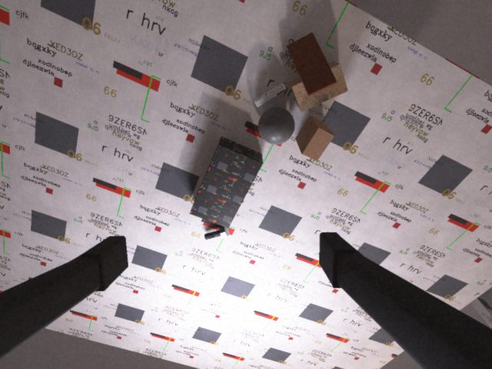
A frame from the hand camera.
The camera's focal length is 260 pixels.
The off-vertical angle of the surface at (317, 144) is 90°.
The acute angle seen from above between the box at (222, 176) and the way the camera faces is 21°.
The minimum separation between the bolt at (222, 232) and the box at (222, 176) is 27 mm.
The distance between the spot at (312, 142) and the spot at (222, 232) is 303 mm.
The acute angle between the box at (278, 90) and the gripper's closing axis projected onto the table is 30°.
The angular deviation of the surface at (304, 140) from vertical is 0°.
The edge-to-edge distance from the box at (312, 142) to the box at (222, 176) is 73 mm.
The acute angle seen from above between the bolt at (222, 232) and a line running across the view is 20°.
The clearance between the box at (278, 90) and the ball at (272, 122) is 13 mm.
